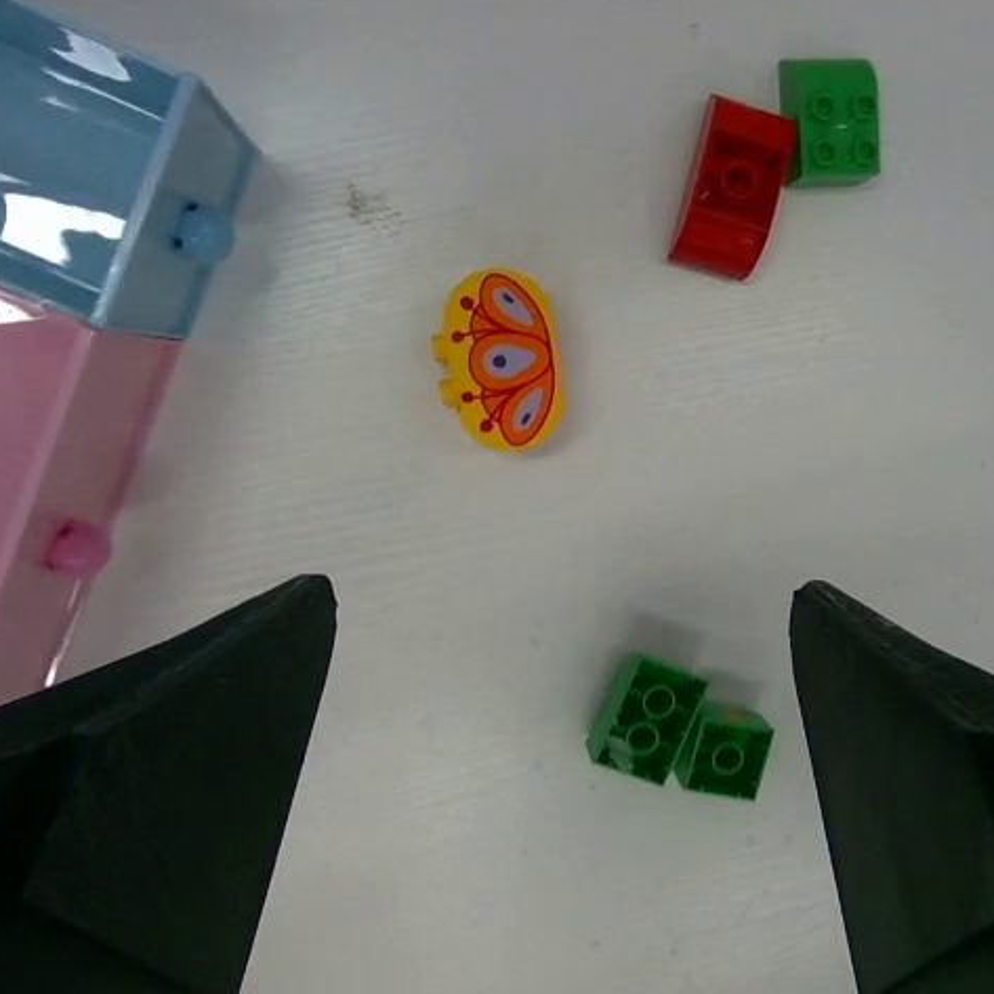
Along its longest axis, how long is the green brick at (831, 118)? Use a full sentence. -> The real-world length of the green brick at (831, 118) comes to approximately 1.8 inches.
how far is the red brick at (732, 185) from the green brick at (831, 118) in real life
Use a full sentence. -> The distance of the green brick at (831, 118) from the red brick at (732, 185) is about 1.8 inches.
